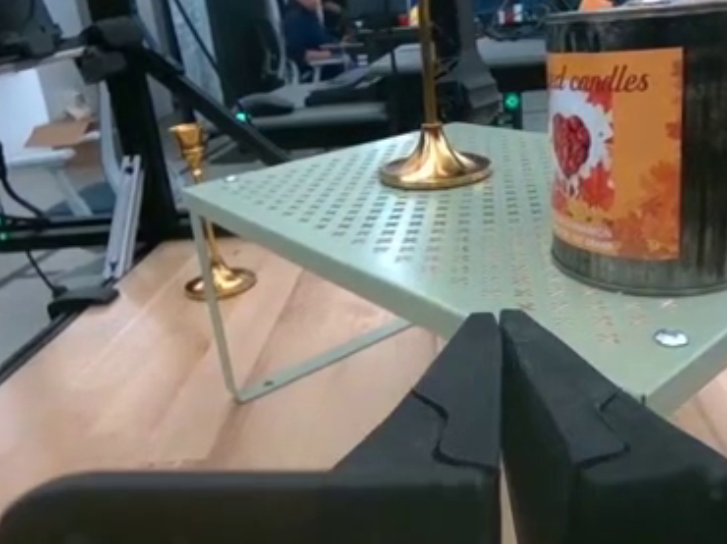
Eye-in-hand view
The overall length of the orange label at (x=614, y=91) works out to 0.063 metres.
